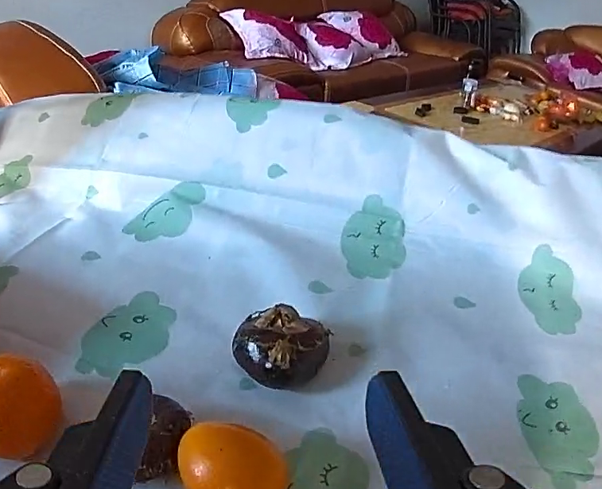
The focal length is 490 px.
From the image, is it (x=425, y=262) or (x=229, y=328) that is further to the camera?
(x=425, y=262)

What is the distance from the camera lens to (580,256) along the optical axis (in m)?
0.288

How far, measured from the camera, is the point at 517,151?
13.22 inches

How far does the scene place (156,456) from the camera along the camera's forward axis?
6.26 inches

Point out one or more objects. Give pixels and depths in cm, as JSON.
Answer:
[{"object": "cloud-printed tablecloth", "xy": [410, 217], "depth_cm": 32.5}]

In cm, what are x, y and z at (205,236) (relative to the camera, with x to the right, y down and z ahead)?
(-6.3, -0.5, 31.7)

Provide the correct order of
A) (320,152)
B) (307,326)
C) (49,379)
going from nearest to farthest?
1. (49,379)
2. (307,326)
3. (320,152)

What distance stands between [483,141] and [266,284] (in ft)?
4.561

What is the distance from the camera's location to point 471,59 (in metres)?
3.133

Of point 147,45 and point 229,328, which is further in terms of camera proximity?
point 147,45

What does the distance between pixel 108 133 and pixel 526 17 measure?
167.46 inches

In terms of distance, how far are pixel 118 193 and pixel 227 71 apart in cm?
132.7

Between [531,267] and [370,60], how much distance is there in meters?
2.646

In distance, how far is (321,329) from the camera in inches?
8.79

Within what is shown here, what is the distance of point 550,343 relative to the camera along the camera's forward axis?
0.805 feet

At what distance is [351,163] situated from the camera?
34.3 cm

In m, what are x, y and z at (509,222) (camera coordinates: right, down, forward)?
(0.139, -0.015, 0.305)

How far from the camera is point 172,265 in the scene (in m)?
0.294
